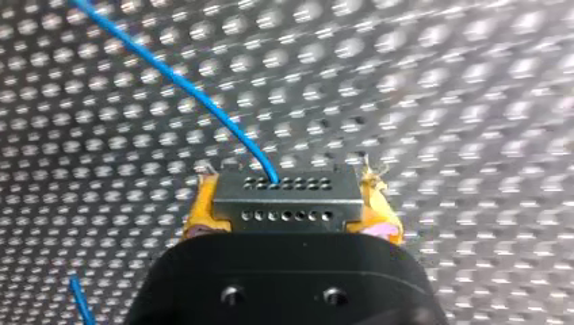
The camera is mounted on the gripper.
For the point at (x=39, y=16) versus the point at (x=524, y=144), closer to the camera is the point at (x=524, y=144).
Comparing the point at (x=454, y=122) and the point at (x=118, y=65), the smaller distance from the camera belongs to the point at (x=454, y=122).
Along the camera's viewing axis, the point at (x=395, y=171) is 0.233 meters out.
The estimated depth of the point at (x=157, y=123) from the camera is 0.264 meters.
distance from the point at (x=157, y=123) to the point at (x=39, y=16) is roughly 0.096 meters
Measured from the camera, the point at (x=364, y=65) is 0.212 meters away.
